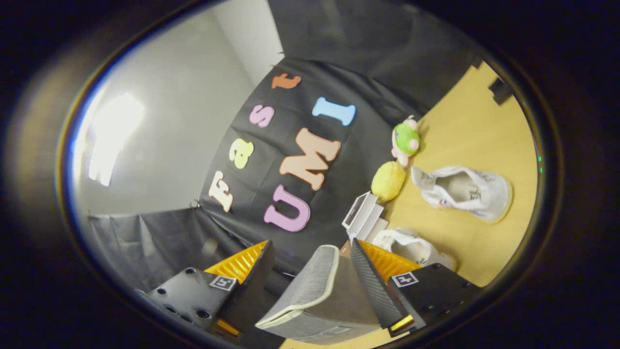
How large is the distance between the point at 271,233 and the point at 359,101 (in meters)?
1.250

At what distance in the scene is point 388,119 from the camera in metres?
0.913

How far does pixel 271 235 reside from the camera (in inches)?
42.27

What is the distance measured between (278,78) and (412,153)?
1253mm

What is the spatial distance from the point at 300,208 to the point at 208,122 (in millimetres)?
1315

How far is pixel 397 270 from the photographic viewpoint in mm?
79

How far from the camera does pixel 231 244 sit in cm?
104.7

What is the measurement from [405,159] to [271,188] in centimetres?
85.4

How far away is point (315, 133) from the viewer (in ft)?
3.379

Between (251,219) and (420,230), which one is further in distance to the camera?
(251,219)

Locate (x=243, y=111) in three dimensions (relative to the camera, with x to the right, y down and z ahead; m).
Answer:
(-0.593, -0.681, 1.141)

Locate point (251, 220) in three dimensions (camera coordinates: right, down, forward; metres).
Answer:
(-0.465, 0.348, 1.108)

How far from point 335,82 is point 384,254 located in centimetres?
124.6

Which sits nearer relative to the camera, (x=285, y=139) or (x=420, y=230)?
(x=420, y=230)

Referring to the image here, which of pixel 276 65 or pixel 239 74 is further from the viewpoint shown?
pixel 239 74

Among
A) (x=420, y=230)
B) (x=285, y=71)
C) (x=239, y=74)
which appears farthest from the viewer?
(x=239, y=74)

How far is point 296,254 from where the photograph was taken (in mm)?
1029

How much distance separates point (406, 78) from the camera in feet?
2.154

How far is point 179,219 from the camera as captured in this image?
98.0 cm

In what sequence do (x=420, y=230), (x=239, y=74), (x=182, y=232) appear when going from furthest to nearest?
(x=239, y=74) → (x=182, y=232) → (x=420, y=230)

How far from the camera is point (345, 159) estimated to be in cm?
99.2

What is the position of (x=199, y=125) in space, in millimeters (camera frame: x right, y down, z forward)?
(-1121, -623, 1177)

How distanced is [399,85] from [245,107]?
48.25 inches
